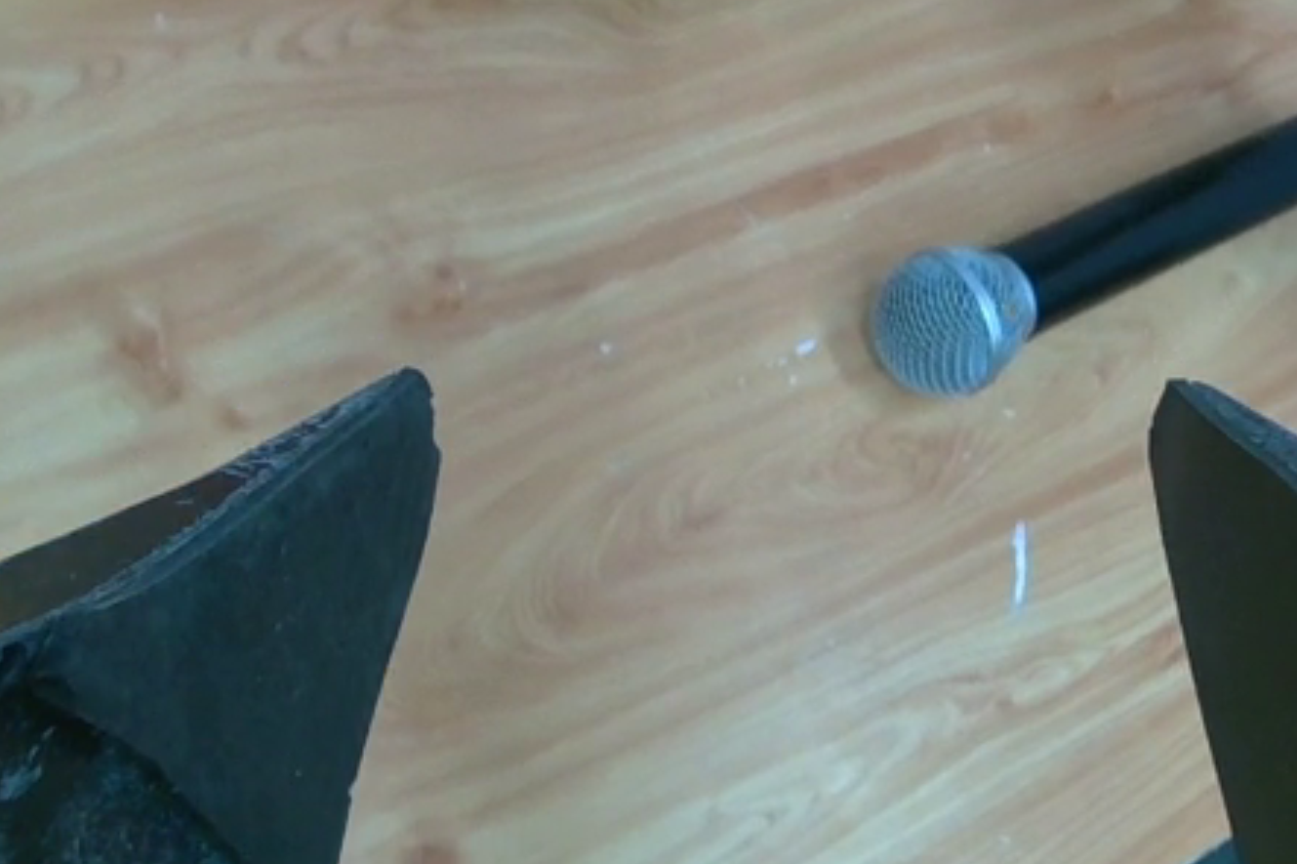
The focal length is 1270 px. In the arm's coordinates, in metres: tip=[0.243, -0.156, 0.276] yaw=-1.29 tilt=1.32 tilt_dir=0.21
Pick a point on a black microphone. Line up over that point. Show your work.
Black microphone: pixel (967, 303)
Where the gripper would land: (555, 660)
Error right in the image ≈ 0.118 m
Error up in the image ≈ 0.110 m
Image right, in the arm's axes = (cos(yaw), sin(yaw)) = (cos(-1.29), sin(-1.29)) = (0.277, -0.961)
Image up, in the arm's axes = (-sin(yaw), cos(yaw)) = (0.961, 0.277)
Move = error right × image right + error up × image up = 0.118 × (0.277, -0.961) + 0.110 × (0.961, 0.277) = (0.138, -0.083) m
Goal = tip + move = (0.243, -0.156) + (0.138, -0.083) = (0.381, -0.239) m
Length of the move = √(0.138² + (-0.083)²) = 0.161 m
Lined up to begin with (within 0.02 m)? 0.161 ≥ 0.02, so no
